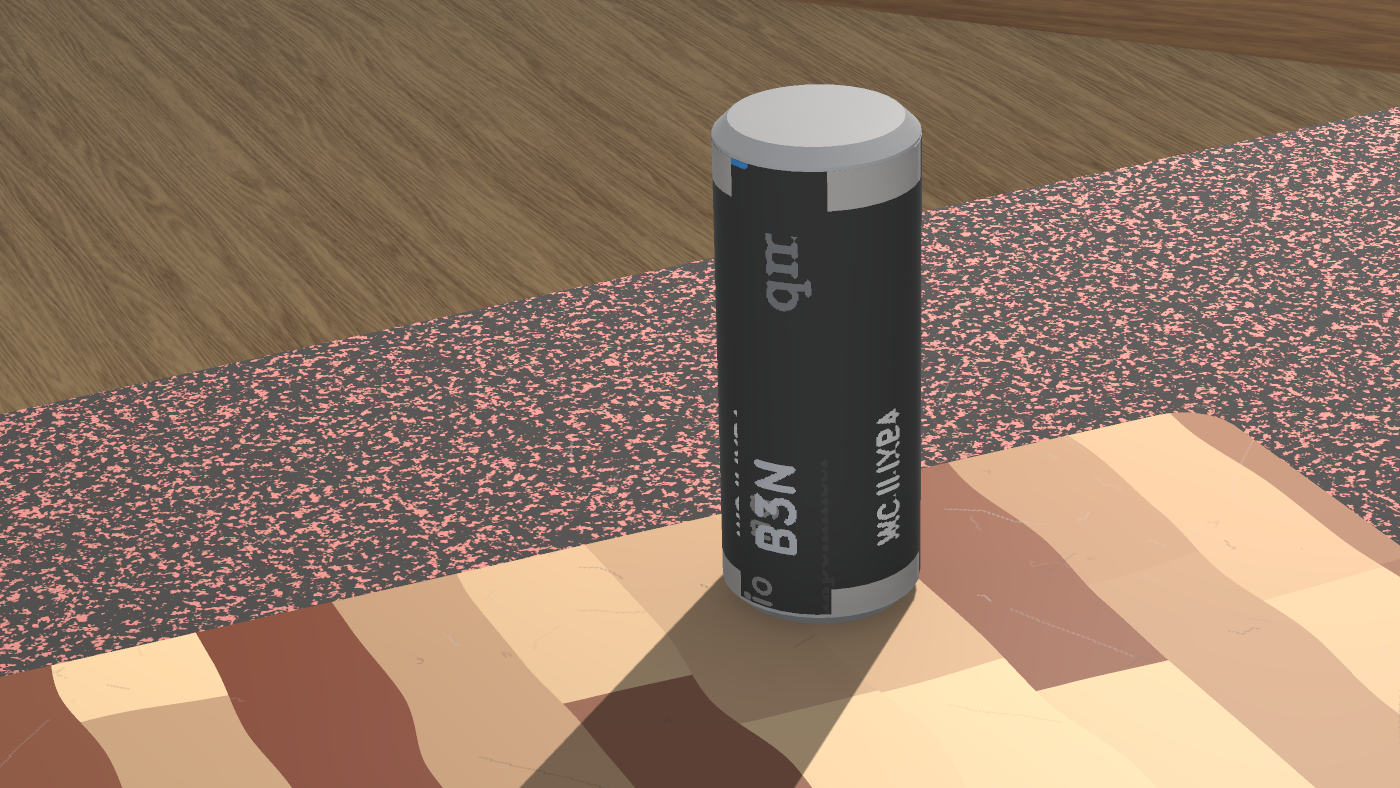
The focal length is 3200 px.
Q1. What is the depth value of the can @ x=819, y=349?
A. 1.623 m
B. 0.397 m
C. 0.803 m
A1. C.

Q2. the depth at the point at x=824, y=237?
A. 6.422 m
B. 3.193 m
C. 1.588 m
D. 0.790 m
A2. D.

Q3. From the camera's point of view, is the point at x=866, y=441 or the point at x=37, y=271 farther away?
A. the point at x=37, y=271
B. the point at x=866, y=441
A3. A.

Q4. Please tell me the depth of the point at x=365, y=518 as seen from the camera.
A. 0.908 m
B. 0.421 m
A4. A.

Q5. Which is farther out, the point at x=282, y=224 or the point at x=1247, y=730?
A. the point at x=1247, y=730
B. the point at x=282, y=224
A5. B.

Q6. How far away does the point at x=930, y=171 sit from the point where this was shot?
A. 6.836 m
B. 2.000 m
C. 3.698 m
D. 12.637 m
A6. C.

